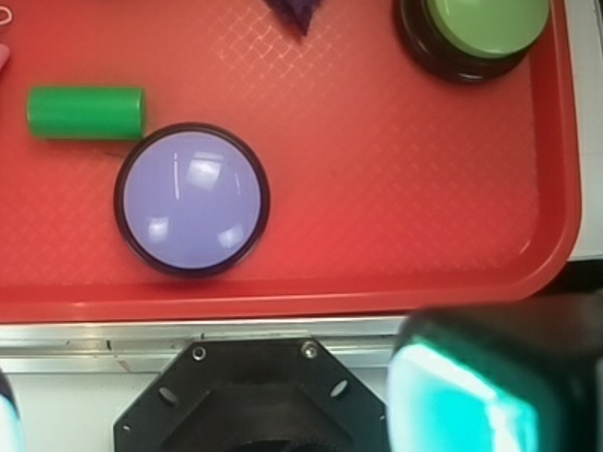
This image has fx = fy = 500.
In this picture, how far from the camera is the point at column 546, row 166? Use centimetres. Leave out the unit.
32.1
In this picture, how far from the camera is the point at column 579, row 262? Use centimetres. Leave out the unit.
33.1
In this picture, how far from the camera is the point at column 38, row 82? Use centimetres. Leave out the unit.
26.2
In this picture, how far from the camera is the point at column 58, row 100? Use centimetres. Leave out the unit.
24.2
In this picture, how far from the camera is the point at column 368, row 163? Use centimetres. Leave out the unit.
30.2
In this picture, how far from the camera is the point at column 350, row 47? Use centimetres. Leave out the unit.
30.1
